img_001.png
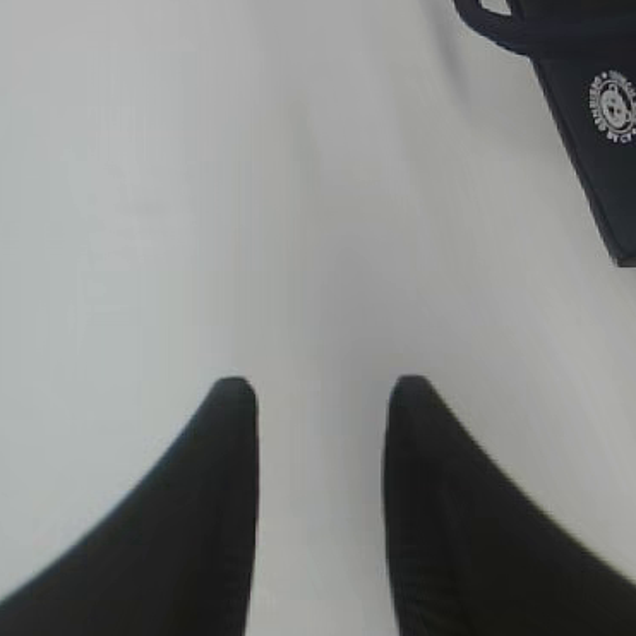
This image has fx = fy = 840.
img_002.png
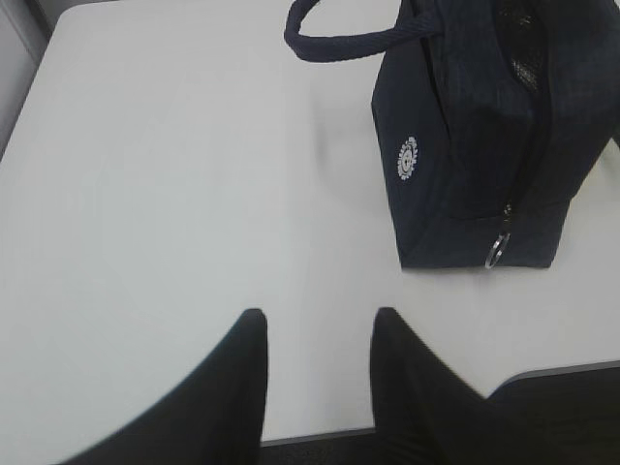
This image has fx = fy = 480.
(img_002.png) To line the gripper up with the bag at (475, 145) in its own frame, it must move 0.9 centimeters up.
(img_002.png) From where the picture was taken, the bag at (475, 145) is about 28.9 centimeters away.
